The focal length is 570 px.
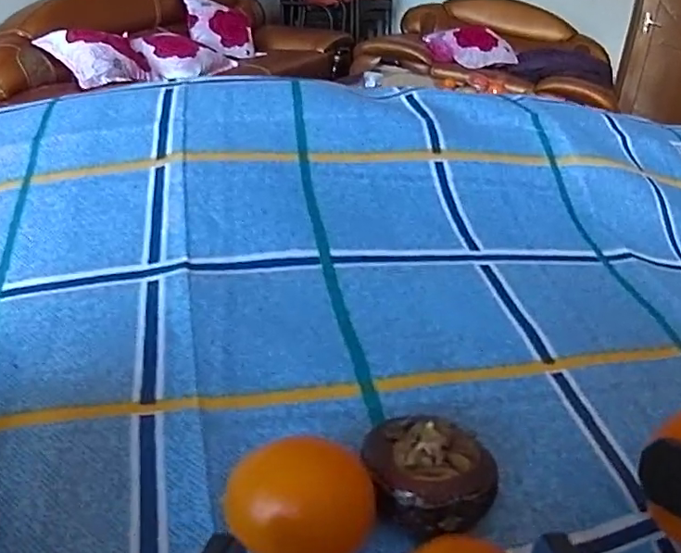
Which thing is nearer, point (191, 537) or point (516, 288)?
point (191, 537)

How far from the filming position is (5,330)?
0.212m

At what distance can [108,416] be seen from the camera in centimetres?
17.8

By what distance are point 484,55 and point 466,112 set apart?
9.904 ft

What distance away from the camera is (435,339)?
8.85 inches

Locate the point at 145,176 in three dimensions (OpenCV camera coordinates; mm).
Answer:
(-102, -56, 286)

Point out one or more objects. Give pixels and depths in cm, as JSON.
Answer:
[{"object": "blue checked cloth", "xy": [239, 287], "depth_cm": 23.9}, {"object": "dark brown fruit", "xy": [429, 474], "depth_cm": 14.5}]

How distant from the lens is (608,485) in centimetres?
16.4

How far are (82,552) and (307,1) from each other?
394.9cm

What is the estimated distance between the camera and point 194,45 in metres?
2.368

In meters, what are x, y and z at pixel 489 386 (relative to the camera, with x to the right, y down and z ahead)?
(0.056, 0.041, 0.204)

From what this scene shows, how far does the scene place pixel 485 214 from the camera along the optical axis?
1.011ft

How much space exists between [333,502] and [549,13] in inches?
154.59

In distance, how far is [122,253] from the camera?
251 millimetres

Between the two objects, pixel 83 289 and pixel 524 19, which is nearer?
pixel 83 289

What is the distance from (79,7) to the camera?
2.216 meters

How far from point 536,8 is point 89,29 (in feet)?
8.830

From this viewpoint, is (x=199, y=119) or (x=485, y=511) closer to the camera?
(x=485, y=511)
